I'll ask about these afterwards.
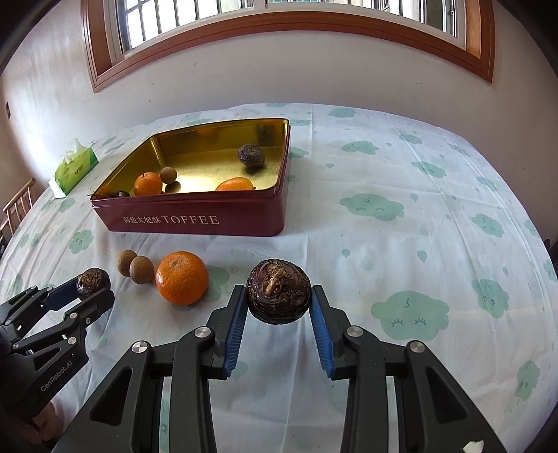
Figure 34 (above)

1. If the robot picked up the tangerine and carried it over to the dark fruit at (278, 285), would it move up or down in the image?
down
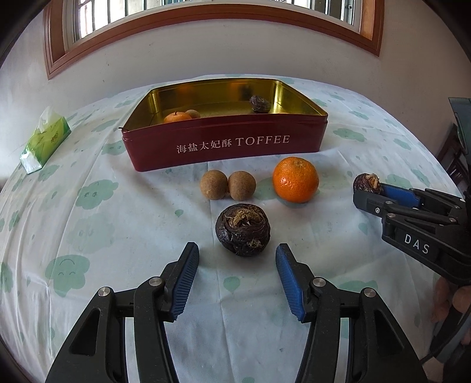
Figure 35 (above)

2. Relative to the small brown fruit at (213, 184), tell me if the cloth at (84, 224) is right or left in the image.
left
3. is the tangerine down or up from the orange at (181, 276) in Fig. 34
up
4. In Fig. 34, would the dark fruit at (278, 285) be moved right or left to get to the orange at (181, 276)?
left
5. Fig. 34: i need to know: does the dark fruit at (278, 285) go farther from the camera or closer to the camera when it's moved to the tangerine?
farther
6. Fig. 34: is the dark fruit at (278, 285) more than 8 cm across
Nope.
